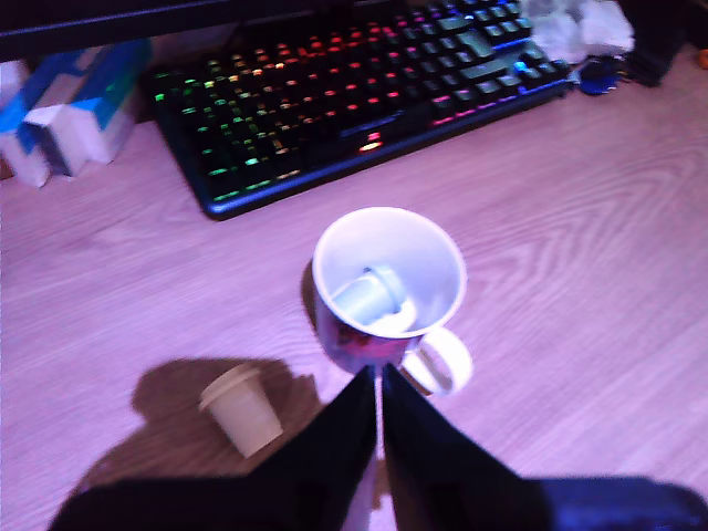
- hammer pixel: Not in this picture.
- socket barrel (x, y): Not visible.
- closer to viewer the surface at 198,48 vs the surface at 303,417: The surface at 303,417.
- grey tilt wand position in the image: Can't see any grey tilt wand.
